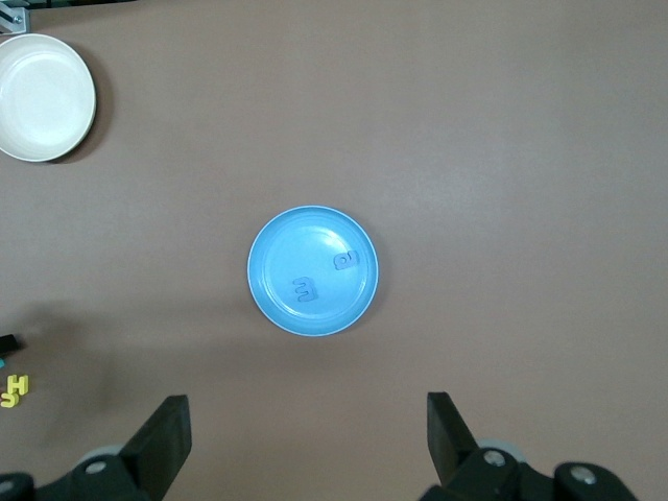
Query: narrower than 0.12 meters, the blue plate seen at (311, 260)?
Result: No
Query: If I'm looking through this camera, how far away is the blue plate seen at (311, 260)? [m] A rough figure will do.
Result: 0.62 meters
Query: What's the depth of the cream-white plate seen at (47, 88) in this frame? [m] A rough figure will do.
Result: 0.65 meters
